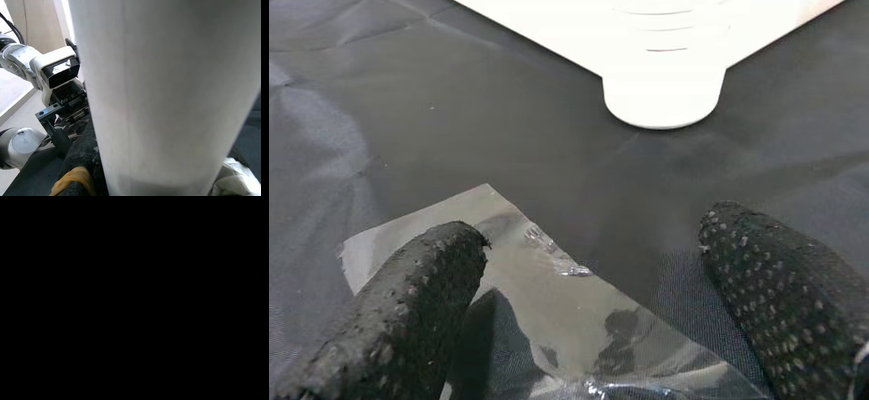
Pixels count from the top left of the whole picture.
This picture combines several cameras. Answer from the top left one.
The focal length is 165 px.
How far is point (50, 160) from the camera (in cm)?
20.9
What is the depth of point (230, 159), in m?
0.064
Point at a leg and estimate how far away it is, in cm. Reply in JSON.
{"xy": [171, 94], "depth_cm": 4.5}
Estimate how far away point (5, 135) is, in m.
0.340
